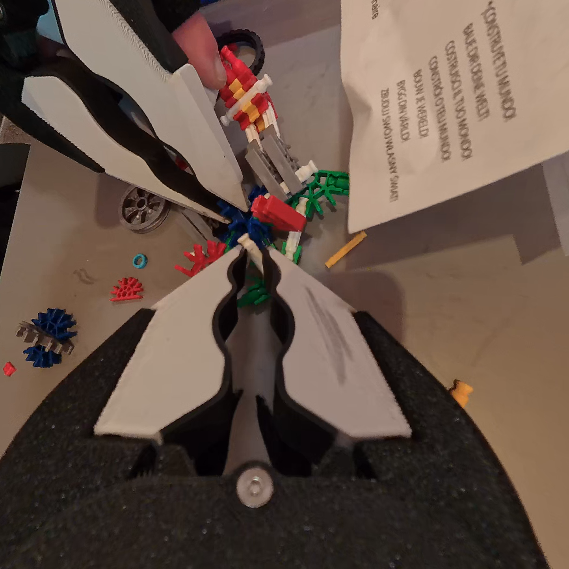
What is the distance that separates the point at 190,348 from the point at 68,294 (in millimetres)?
179

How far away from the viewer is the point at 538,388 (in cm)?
13.4

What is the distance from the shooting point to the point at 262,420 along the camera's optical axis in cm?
15.4

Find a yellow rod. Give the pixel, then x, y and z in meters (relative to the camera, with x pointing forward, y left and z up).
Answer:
[345,250], at (0.165, -0.029, 0.018)

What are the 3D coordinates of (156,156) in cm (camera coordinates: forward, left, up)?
(13.8, 5.9, 5.8)

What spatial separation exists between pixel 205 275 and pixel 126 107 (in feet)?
0.328

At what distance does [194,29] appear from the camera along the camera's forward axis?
0.125m

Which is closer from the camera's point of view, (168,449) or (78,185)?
(168,449)

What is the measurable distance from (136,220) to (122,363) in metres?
0.156

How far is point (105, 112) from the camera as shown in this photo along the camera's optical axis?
0.128 m

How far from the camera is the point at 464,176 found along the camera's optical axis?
6.4 cm

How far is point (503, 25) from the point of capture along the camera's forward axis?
0.202 feet

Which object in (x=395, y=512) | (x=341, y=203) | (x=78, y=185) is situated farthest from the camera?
(x=78, y=185)

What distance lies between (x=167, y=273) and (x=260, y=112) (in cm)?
10.6

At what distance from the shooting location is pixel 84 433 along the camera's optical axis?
0.194 ft

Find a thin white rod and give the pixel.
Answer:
(249,243)

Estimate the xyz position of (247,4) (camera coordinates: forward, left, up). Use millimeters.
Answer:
(240, 30, 214)

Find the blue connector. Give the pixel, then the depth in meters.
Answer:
(239,223), 0.152 meters

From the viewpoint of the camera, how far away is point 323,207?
0.178m
